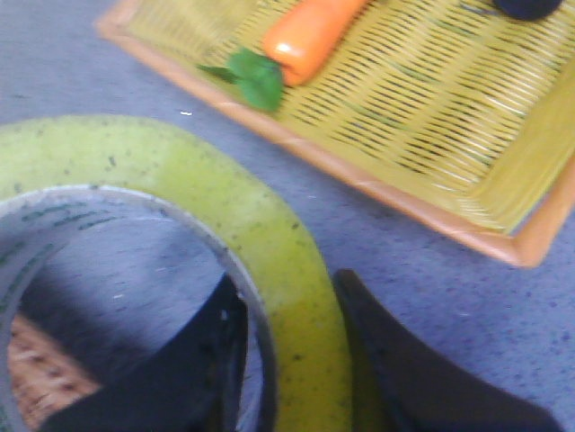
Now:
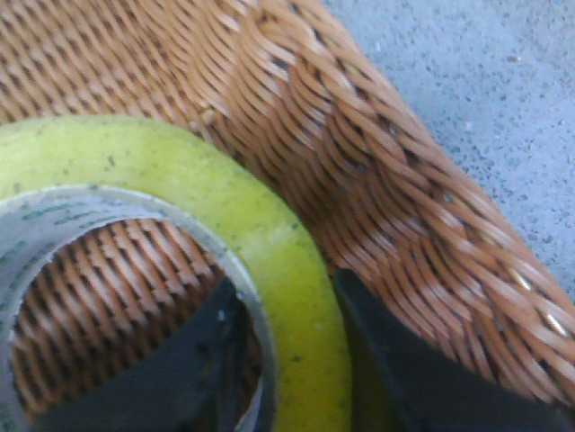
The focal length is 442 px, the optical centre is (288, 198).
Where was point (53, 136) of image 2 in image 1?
moved
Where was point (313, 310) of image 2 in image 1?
moved
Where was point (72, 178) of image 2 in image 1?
moved
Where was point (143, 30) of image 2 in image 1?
out of view
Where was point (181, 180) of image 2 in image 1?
moved
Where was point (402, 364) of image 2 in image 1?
on the gripper
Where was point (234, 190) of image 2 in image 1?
moved
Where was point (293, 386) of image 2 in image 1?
moved
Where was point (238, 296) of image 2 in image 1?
on the gripper
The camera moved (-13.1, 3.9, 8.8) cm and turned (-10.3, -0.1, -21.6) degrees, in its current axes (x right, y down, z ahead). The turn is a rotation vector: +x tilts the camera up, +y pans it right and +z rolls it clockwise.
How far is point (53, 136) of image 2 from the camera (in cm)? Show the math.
In image 1: it moved, so can't triangulate
Depth by eye ≈ 8.8 cm
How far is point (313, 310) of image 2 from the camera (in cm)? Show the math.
In image 1: it moved, so can't triangulate
Depth by eye ≈ 9.1 cm
